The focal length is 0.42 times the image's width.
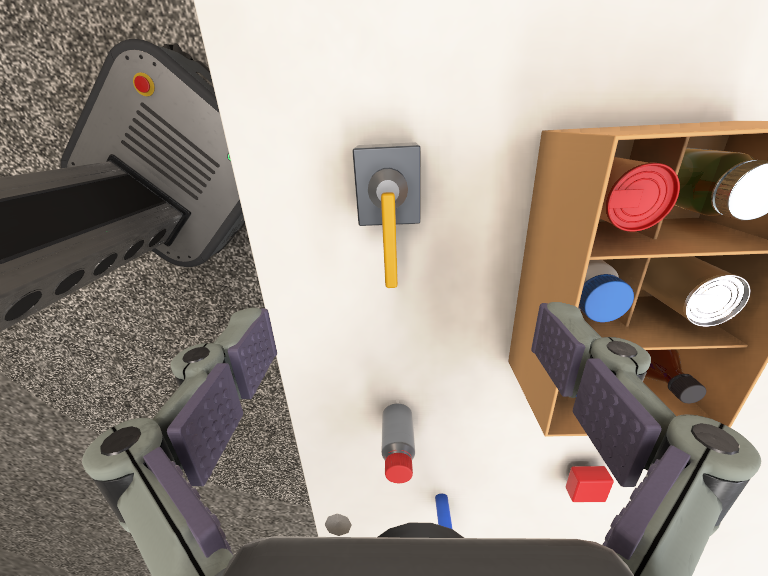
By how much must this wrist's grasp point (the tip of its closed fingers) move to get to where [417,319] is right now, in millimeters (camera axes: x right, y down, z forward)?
(35, 23, 286)

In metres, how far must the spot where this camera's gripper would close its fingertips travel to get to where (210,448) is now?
0.08

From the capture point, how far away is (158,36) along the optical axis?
3.088ft

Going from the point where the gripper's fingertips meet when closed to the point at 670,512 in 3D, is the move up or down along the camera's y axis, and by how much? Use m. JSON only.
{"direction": "down", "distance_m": 0.024}

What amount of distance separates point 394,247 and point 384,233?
1.6 cm

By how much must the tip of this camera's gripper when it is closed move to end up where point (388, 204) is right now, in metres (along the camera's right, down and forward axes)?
(-0.004, -0.088, 0.151)

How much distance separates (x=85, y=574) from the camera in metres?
2.27

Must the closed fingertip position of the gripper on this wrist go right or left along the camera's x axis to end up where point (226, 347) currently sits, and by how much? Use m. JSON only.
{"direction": "left", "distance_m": 0.059}

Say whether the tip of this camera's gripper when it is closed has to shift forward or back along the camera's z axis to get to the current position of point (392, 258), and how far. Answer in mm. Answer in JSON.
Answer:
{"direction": "forward", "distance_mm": 173}

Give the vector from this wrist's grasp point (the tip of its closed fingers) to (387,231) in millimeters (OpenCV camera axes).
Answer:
(-4, -66, 162)

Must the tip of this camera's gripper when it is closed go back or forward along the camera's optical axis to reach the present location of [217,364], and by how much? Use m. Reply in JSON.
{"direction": "back", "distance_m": 0.035}

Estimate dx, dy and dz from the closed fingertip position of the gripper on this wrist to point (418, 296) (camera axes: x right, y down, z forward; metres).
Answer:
(0.034, -0.006, 0.271)

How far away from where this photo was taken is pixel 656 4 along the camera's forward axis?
28.4cm

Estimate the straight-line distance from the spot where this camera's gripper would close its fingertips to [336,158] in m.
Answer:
0.26

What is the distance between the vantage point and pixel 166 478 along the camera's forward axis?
2.79 inches

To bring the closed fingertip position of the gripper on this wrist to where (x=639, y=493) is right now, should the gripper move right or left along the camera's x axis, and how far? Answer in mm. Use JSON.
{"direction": "right", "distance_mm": 41}

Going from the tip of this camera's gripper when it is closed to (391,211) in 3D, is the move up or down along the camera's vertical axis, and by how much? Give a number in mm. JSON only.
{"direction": "up", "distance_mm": 82}

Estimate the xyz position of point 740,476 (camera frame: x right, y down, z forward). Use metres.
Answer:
(0.071, 0.038, 0.068)

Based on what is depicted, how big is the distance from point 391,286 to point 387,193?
0.09 m
